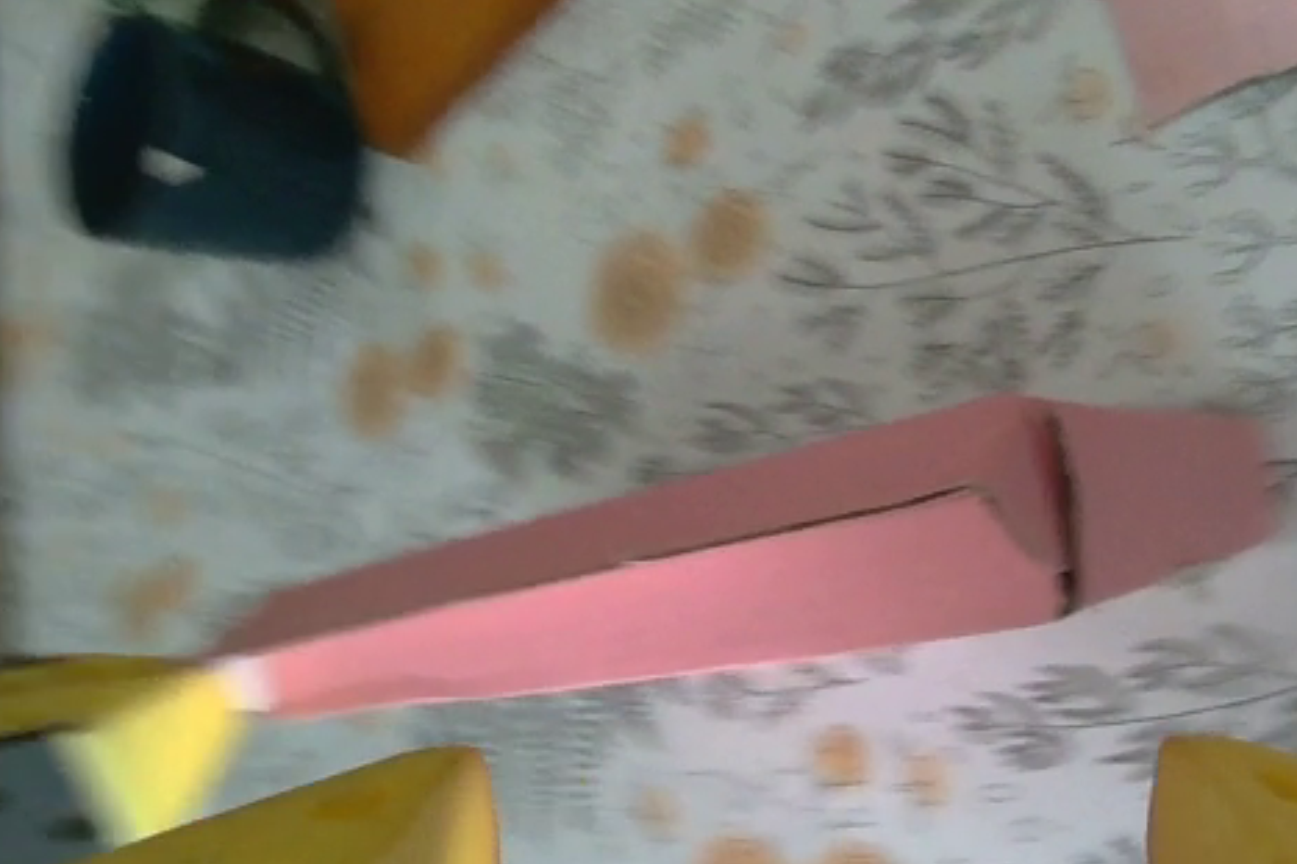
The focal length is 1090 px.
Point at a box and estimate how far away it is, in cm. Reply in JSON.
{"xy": [998, 512], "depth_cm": 13.6}
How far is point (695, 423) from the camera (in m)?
0.35
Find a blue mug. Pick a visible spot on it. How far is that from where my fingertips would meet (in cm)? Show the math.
Where the fingertips would meet: pixel (824, 798), depth ≈ 9.3 cm
Blue mug: pixel (220, 148), depth ≈ 39.3 cm
Forward = object depth − fingertip depth = 39.3 − 9.3 = 30.0 cm
Right of the fingertips ≈ -21.7 cm
Down from the fingertips ≈ -12.2 cm
Straight-line distance = √(forward² + right² + down²) = √(30.0² + (-21.7)² + (-12.2)²) = 39.0 cm
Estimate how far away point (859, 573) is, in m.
0.15
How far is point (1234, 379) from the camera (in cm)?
25.7
